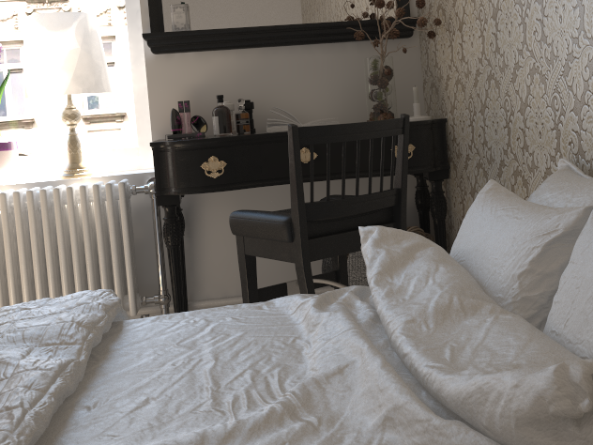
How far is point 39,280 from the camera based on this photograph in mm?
3236

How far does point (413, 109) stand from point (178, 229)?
99 cm

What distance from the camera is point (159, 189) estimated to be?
304 cm

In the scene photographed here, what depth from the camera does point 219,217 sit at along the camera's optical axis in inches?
135

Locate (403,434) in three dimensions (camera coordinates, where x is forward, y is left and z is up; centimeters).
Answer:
(102, -13, -25)

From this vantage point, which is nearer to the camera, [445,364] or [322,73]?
[445,364]

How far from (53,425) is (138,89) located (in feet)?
8.20

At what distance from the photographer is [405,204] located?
8.68ft

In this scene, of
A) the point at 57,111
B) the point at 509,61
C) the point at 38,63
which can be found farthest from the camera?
the point at 57,111

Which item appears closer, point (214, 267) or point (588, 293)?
point (588, 293)

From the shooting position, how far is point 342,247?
100.0 inches

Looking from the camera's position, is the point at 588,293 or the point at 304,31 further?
the point at 304,31

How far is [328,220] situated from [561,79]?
0.85 metres

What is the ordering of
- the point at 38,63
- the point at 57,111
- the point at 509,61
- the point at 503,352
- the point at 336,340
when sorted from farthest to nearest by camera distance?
the point at 57,111, the point at 38,63, the point at 509,61, the point at 336,340, the point at 503,352

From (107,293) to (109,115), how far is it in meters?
1.89

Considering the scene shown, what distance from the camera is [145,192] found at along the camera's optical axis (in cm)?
328

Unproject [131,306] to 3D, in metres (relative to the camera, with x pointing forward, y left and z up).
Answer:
(3.28, 0.62, -0.32)

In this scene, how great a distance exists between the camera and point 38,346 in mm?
1472

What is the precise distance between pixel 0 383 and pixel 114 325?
0.51 metres

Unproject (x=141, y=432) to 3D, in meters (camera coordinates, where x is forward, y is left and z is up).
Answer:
(1.17, 0.21, -0.28)

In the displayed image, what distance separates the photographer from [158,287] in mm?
3440

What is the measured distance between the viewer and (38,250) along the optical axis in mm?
3229

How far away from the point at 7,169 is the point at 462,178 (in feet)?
5.88
